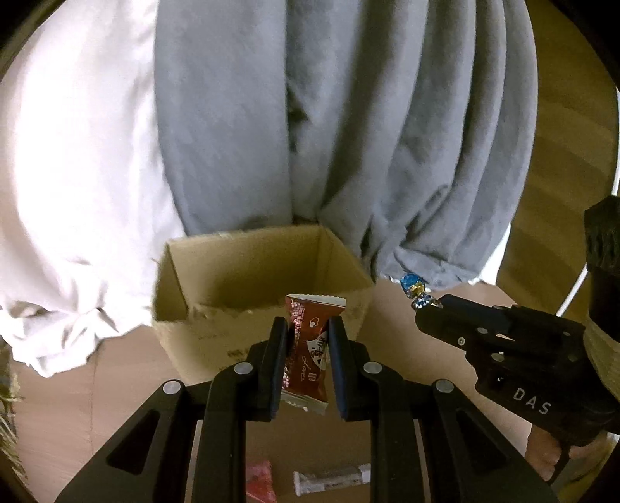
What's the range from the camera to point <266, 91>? 19.5 centimetres.
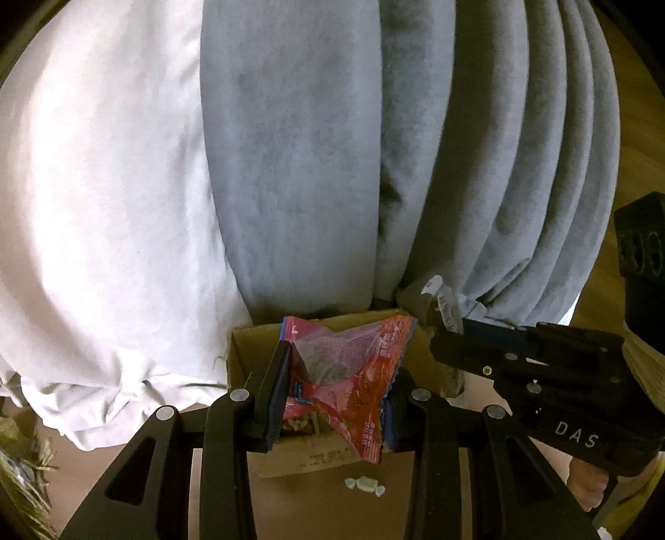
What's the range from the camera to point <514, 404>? 7.5 centimetres.
